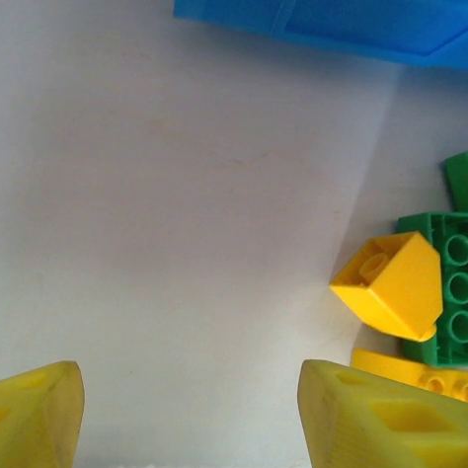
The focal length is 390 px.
If you scanned the image starting at its left edge, which would you reach last, the green lego at column 465, row 340 or the yellow brick at column 388, row 283?
the green lego
With x set to the green lego at column 465, row 340's center column, would img[:, :x] contain the yellow brick at column 388, row 283's center?
yes
